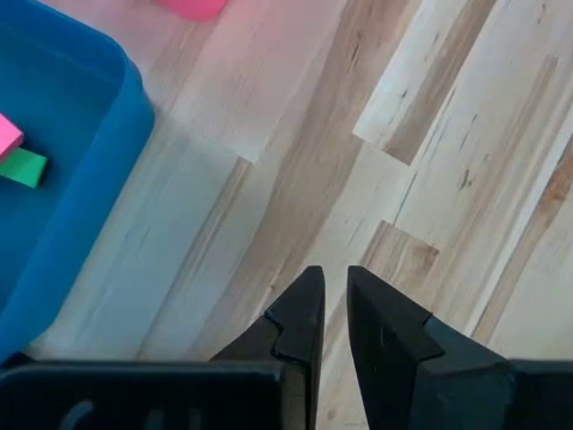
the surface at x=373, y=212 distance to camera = 24.6 cm
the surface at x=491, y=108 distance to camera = 24.8 cm
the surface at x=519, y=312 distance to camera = 24.4 cm
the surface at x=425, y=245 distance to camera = 24.6 cm
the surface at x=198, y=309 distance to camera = 24.4 cm
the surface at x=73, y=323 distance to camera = 24.4 cm
